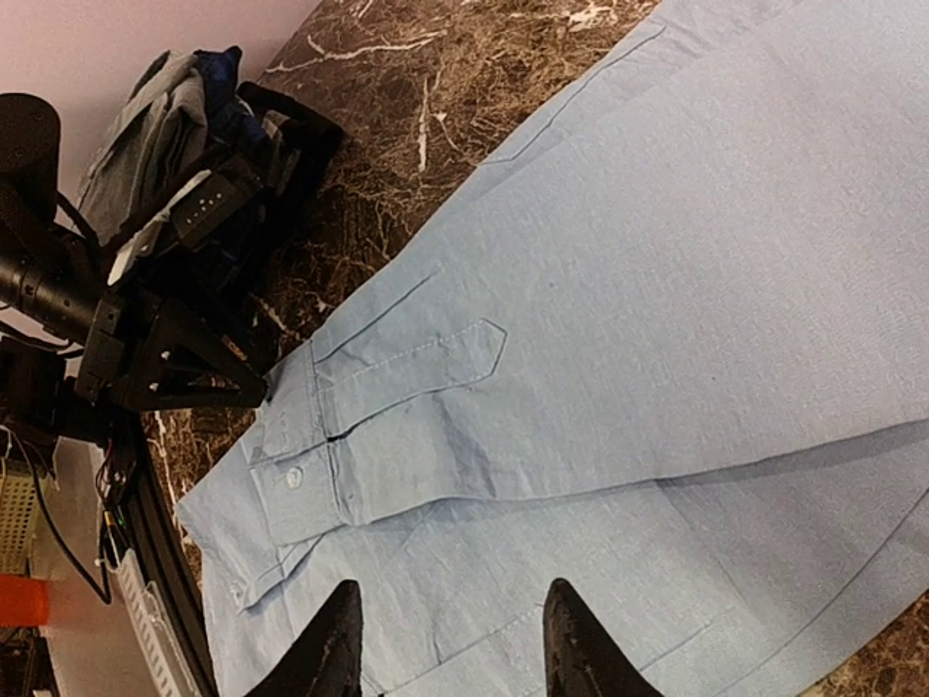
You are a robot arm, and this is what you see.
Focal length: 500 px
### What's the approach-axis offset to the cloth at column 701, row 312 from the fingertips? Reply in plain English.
For the fingertips to be even with the cloth at column 701, row 312, the arm must advance 9.2 cm.

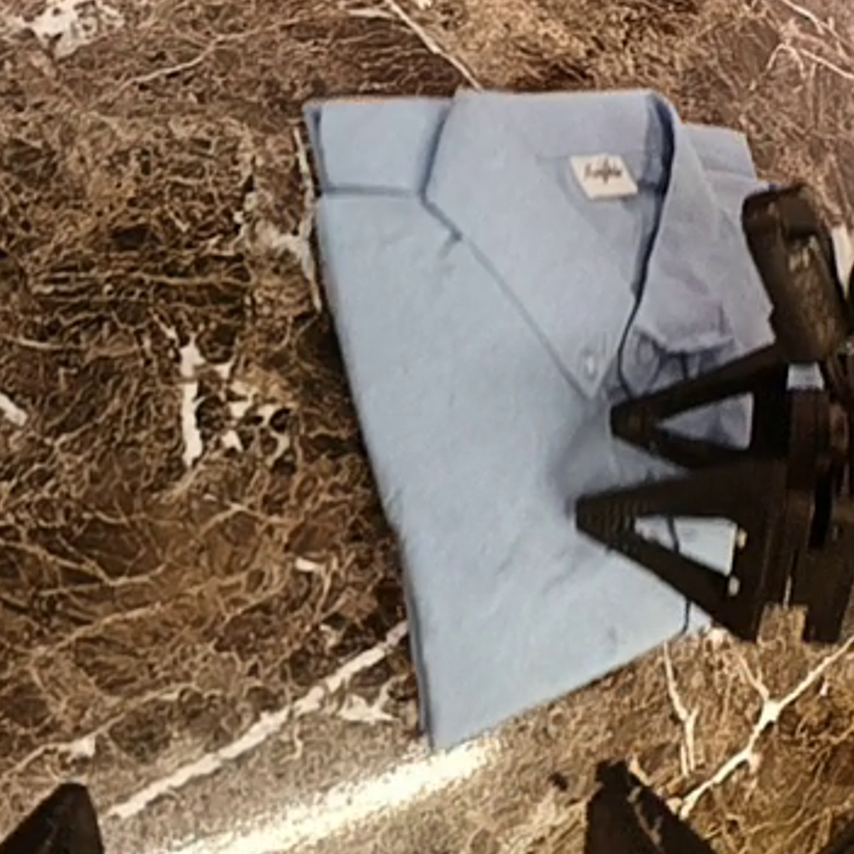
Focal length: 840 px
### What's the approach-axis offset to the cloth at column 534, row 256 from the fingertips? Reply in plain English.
For the fingertips to be even with the cloth at column 534, row 256, the arm must advance 24.3 cm.

